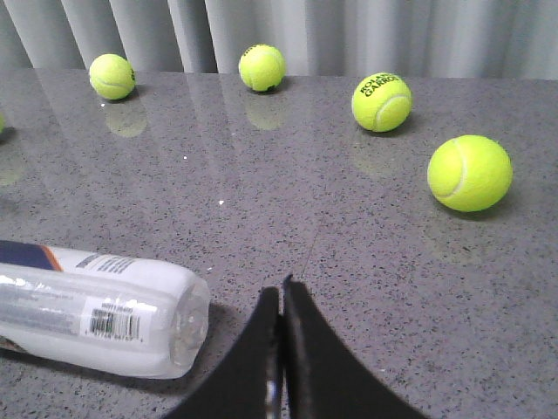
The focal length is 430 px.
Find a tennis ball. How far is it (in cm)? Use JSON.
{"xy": [382, 98], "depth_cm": 47.0}
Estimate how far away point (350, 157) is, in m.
0.47
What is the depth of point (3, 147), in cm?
58.2
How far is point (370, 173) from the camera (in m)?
0.44
